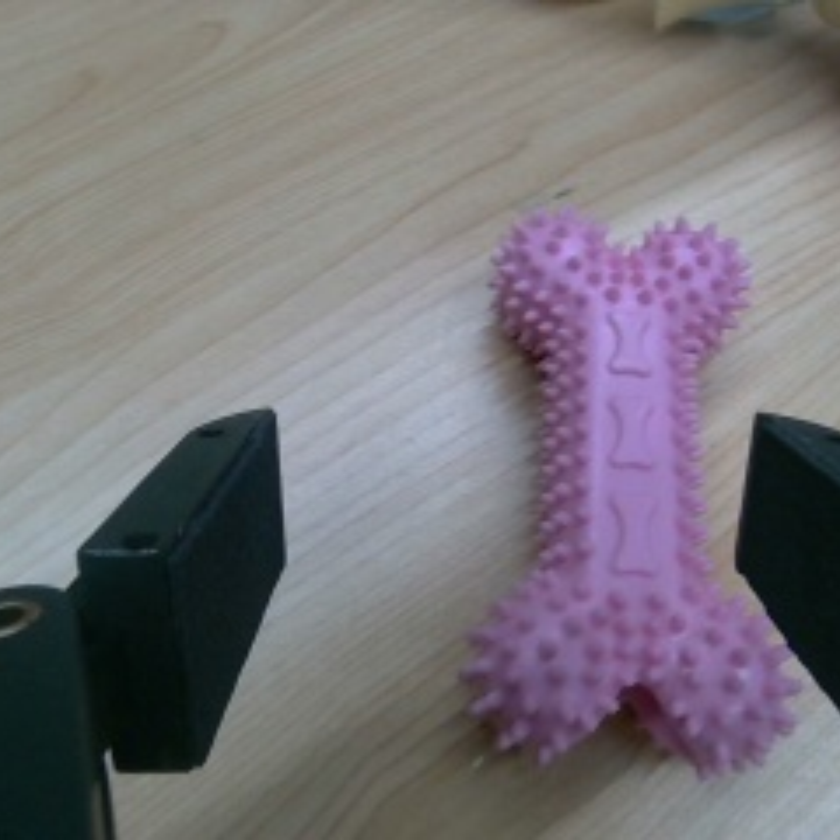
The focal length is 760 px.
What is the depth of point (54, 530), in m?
0.165
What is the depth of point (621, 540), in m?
0.137
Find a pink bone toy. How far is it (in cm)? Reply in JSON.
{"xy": [621, 509], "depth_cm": 13.9}
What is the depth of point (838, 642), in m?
0.081
